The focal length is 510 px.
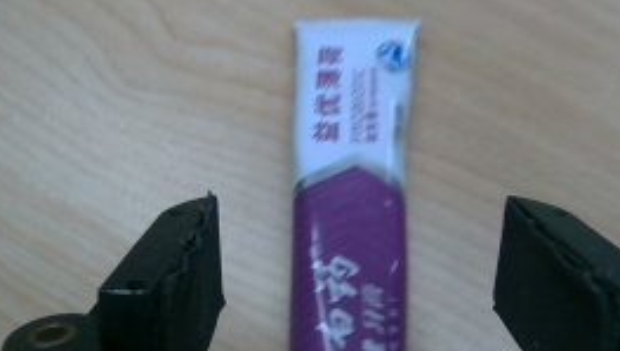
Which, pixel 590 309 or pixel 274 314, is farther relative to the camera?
pixel 274 314

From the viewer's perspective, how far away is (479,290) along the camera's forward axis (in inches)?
6.34

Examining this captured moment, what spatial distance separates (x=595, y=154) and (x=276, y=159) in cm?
11.2

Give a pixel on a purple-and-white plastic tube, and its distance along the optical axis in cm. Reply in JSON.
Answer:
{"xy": [350, 272], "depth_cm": 14.2}

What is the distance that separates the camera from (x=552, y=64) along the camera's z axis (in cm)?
19.3

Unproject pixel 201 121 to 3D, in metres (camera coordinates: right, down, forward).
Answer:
(-0.039, -0.019, 0.185)

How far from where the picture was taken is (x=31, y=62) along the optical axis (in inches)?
7.66

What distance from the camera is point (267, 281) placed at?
16.3 cm

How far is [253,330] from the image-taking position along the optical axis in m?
0.157

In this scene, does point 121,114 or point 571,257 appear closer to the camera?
point 571,257

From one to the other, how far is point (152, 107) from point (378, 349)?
11.6cm

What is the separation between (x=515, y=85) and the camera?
19.0cm

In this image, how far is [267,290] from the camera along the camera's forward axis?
16.2cm

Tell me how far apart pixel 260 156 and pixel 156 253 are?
0.103m

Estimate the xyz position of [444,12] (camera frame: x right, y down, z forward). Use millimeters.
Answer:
(53, -63, 203)

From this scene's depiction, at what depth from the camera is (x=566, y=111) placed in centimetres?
18.6

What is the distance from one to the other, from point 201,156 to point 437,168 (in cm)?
8.2

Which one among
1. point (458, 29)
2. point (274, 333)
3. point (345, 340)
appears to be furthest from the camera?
point (458, 29)
